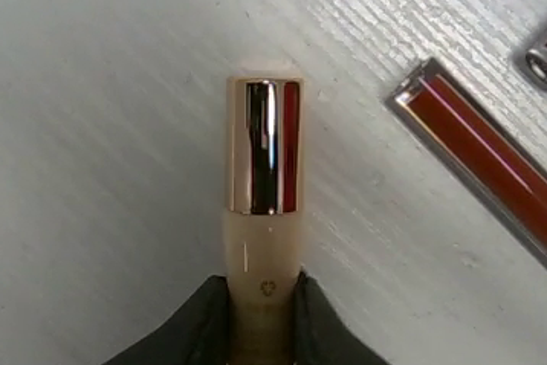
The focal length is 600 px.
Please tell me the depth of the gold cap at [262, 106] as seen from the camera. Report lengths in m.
I'd say 0.131 meters.
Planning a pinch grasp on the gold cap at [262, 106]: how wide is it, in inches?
Something like 0.6 inches.
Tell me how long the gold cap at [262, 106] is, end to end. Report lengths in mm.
About 29 millimeters, I think.
